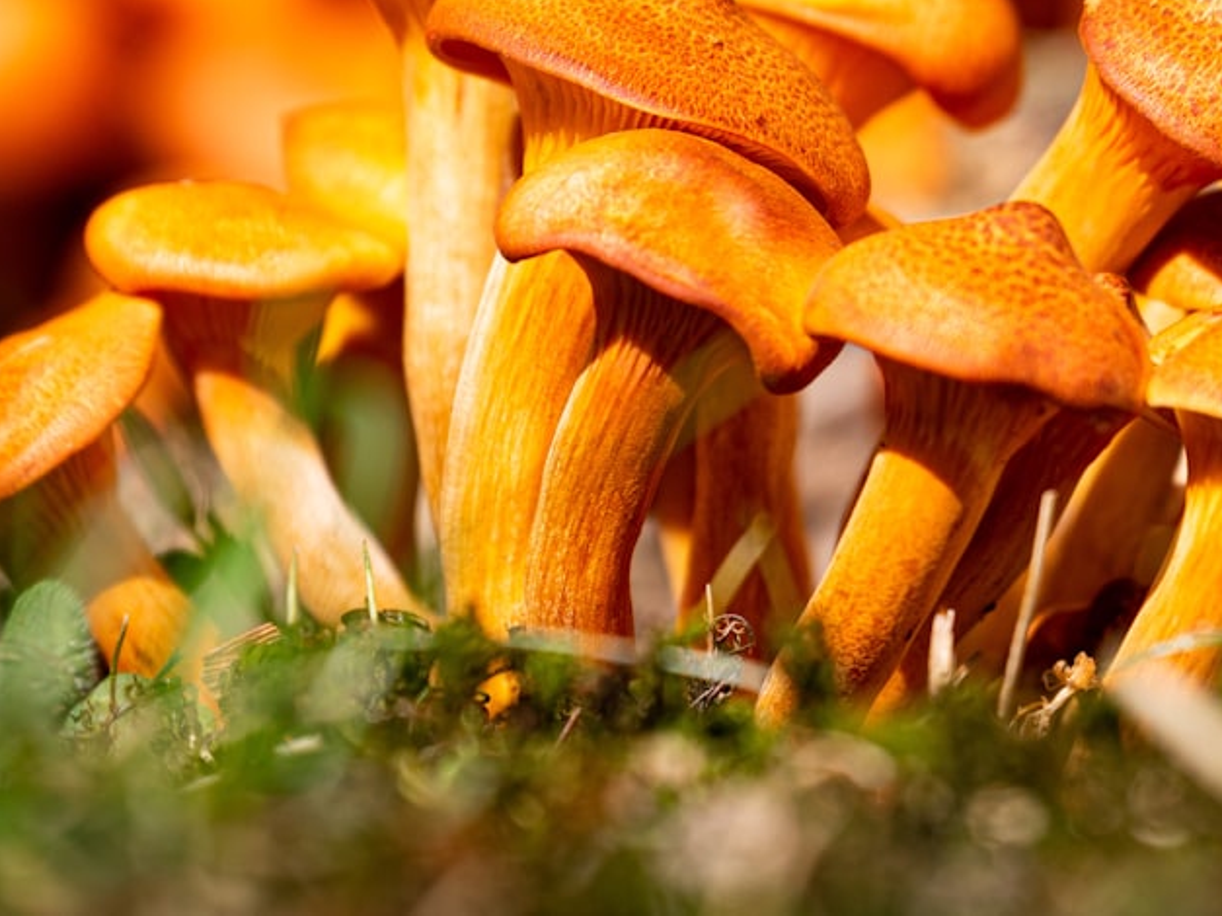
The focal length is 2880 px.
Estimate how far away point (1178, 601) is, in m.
0.282
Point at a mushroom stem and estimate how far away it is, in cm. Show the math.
Location: (445, 230)
Edge pixels: (421, 32), (433, 511)
Apparent span = √((433 - 421)² + (511 - 32)²) = 479 px
True span ≈ 5.3 cm
Distance = focal length · true span / apparent span = 2880 · 5.3 / 479 = 31.9 cm
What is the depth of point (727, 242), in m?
0.265
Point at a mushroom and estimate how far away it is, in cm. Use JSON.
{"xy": [866, 63], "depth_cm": 31.9}
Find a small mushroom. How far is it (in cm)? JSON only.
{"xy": [457, 96], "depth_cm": 31.8}
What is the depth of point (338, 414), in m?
0.340
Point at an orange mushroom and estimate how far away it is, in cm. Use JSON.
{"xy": [579, 96], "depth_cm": 27.9}
